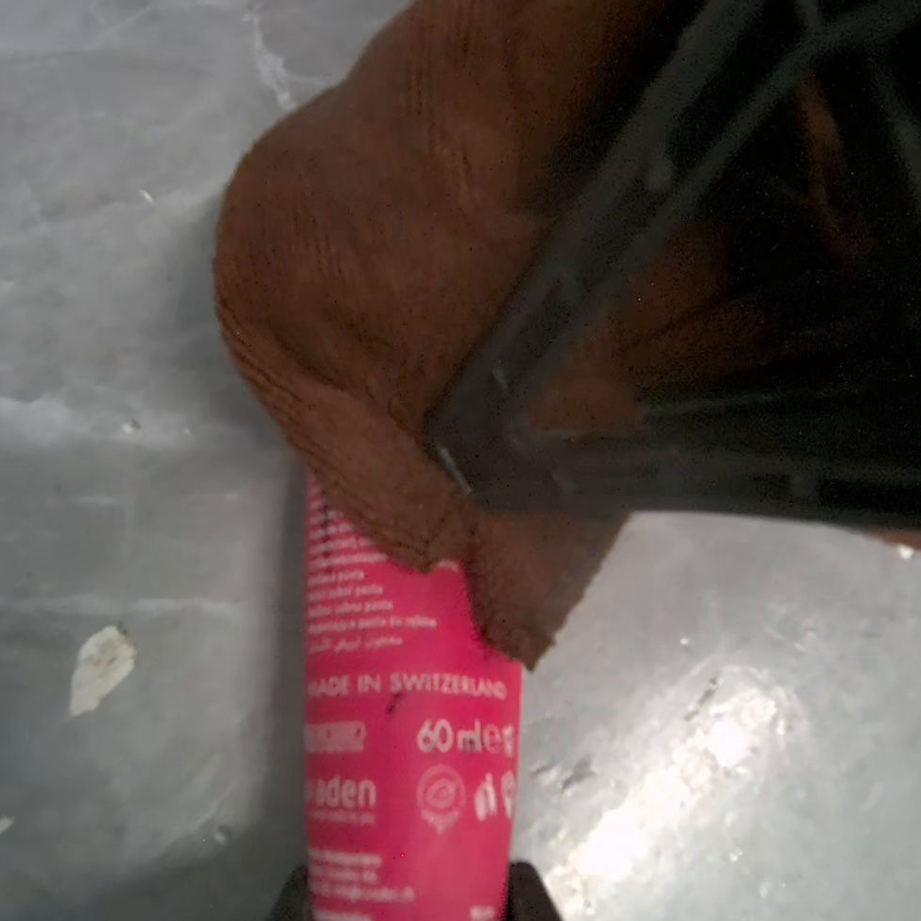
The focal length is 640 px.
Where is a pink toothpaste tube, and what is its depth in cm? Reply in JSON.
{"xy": [410, 751], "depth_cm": 8.6}
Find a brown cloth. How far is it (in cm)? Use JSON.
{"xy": [381, 262], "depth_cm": 9.0}
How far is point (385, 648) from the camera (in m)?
0.089
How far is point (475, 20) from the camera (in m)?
0.081
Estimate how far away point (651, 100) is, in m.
0.061
